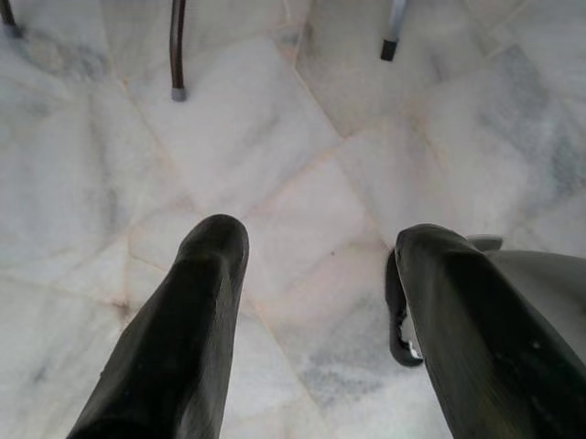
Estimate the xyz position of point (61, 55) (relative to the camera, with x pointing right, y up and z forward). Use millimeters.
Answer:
(-467, 325, 726)

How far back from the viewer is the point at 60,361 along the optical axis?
669mm

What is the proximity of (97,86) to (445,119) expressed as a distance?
645mm

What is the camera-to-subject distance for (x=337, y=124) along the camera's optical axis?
25.37 inches

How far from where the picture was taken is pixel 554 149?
1.988 feet

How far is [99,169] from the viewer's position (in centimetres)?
69.5

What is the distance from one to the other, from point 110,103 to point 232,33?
0.874ft

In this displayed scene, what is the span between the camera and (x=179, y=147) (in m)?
0.676

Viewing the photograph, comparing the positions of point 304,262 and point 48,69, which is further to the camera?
point 48,69

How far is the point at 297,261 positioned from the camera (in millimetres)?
632

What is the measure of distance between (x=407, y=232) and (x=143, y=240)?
650mm

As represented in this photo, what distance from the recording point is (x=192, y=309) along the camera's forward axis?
2.44 inches

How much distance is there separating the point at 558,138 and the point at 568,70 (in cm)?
11.4

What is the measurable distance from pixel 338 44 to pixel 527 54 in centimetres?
31.7

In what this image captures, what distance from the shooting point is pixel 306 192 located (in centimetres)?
64.1

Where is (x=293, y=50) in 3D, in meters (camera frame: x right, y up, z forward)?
(-0.010, 0.304, 0.665)

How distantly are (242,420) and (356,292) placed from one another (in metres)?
0.287

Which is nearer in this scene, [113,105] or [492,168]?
[492,168]

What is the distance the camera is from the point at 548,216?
599 millimetres

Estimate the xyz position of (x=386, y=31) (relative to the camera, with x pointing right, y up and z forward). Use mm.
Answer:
(145, 310, 609)
